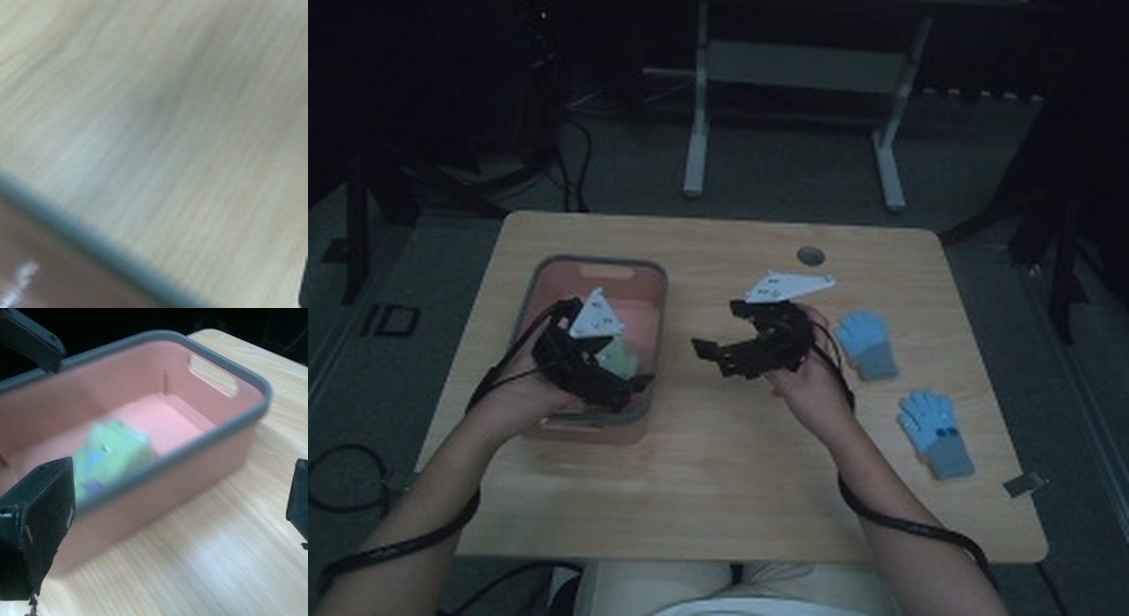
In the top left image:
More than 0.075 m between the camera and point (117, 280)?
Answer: Yes.
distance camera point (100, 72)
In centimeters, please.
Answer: 31.2
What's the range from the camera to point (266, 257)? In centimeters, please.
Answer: 25.2
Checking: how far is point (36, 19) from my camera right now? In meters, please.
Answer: 0.335
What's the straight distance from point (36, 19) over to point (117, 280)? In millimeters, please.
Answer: 228
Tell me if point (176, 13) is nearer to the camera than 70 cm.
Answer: Yes.
